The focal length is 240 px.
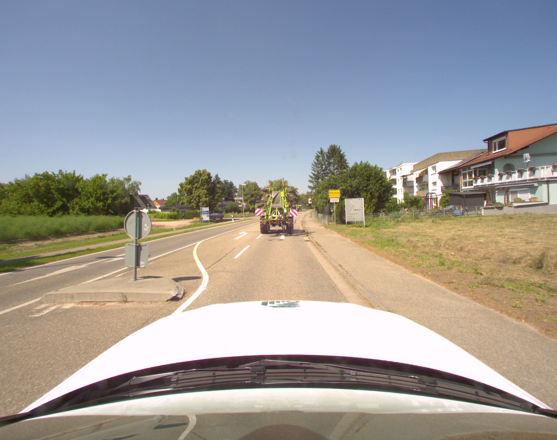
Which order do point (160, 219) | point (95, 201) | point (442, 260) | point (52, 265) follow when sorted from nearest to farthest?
point (442, 260) → point (52, 265) → point (160, 219) → point (95, 201)

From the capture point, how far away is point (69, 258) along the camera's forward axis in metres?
8.47

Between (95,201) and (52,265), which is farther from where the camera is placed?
(95,201)

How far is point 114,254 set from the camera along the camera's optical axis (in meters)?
9.05

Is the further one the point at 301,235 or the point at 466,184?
the point at 466,184

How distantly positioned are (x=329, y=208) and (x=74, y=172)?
68150mm

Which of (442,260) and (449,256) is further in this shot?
(449,256)

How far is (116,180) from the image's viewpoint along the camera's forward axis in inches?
2506

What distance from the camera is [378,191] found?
24130 mm

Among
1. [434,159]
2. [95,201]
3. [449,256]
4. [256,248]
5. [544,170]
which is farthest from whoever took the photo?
[95,201]

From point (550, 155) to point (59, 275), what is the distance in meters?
37.8

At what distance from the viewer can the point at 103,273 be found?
636 cm

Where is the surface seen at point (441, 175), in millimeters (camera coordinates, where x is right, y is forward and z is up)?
(26133, 37725, 7150)

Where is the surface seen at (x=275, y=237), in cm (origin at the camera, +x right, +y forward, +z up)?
(-18, 1449, -102)

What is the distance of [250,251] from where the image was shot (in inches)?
365

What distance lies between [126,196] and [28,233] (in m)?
49.7

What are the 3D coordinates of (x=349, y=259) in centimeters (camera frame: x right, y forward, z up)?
(217, 730, -118)

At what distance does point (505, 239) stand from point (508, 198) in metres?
19.4

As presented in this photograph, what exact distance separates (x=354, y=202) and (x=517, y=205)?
45.3ft

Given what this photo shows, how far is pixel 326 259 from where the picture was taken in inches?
299

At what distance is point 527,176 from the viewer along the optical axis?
20.9 metres

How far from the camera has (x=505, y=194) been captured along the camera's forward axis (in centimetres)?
2392

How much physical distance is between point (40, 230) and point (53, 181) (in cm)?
5144
